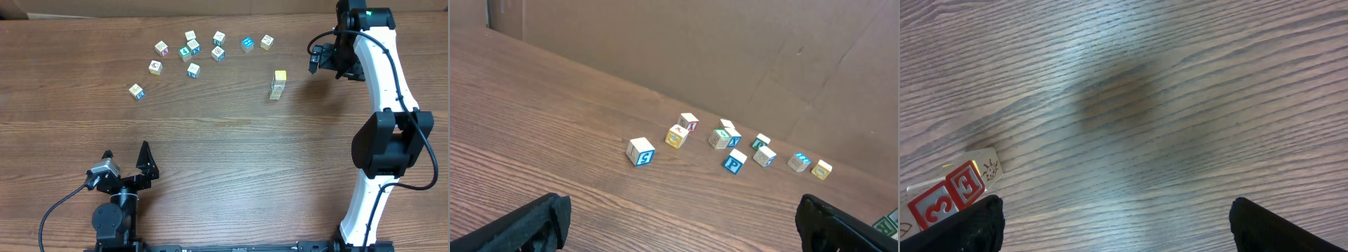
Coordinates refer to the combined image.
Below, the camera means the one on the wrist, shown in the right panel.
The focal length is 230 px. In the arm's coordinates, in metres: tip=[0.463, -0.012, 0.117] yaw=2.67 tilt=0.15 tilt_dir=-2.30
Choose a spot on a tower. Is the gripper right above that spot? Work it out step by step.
Tower: pixel (952, 196)
Where the gripper would land: (1117, 126)
Gap right in the picture ≈ -0.116 m
Gap up in the picture ≈ -0.034 m
Picture right, in the arm's axes = (cos(yaw), sin(yaw)) = (cos(2.67), sin(2.67)) = (-0.891, 0.454)
Picture up, in the arm's axes = (-sin(yaw), cos(yaw)) = (-0.454, -0.891)
Move = gap right · picture right + gap up · picture up = -0.116 · (-0.891, 0.454) + (-0.034) · (-0.454, -0.891) = (0.119, -0.022) m
Goal = tip + move = (0.463, -0.012) + (0.119, -0.022) = (0.582, -0.034) m
Length of the move = √(0.119² + (-0.022)²) = 0.121 m
Lined up (within 0.02 m)? 0.121 ≥ 0.02, so no
